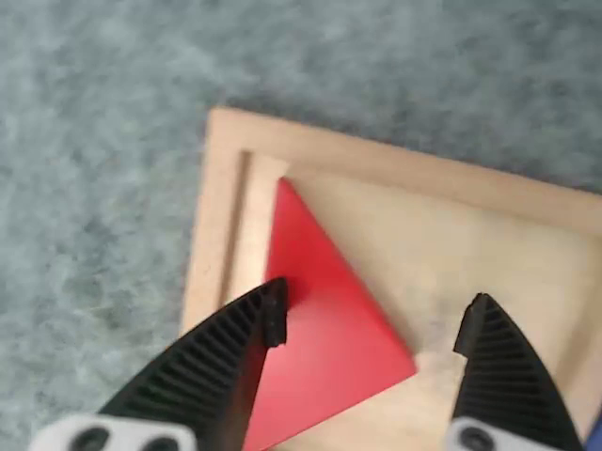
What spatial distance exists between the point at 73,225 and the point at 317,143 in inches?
3.29

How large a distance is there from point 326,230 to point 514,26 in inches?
2.72

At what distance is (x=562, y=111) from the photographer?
106 mm

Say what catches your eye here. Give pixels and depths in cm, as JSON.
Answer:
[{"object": "square wooden tray", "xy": [218, 216], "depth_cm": 12.1}]

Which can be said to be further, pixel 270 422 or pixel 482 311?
pixel 270 422

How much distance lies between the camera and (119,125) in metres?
0.12

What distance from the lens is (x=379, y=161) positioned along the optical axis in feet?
0.36

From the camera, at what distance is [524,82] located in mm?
105

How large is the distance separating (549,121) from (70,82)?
0.13 meters

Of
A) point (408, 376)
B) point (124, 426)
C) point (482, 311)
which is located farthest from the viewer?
point (408, 376)

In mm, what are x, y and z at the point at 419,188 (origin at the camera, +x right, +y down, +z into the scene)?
(32, -8, 111)

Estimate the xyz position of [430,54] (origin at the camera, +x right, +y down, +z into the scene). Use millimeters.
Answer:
(33, -41, 107)

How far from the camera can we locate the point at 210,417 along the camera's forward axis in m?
0.08

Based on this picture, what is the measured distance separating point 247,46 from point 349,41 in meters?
0.03

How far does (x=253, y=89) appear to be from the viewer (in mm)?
116

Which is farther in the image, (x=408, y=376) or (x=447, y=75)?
(x=408, y=376)

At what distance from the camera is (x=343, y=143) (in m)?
0.11

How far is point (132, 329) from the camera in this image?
14.4 centimetres
